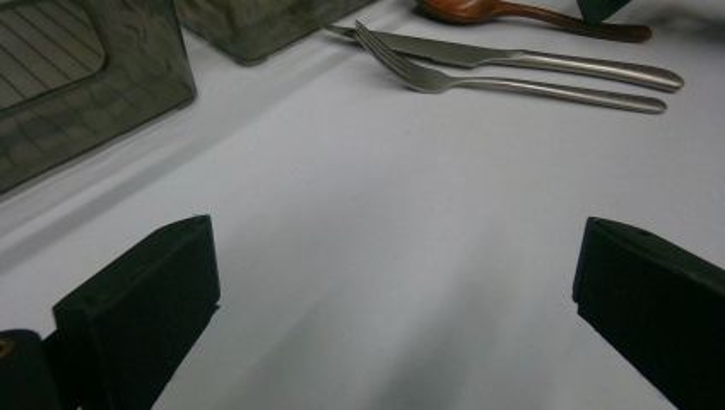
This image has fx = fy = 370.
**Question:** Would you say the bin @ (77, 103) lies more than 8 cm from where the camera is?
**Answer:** Yep

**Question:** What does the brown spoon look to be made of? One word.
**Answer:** Wood

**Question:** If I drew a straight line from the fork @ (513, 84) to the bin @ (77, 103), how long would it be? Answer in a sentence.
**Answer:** The distance separating the fork @ (513, 84) and the bin @ (77, 103) is roughly 21.8 cm.

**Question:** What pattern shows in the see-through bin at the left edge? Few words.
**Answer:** Parallel lines

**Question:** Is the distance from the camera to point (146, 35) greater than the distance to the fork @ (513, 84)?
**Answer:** Nope

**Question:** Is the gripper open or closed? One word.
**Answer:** Open

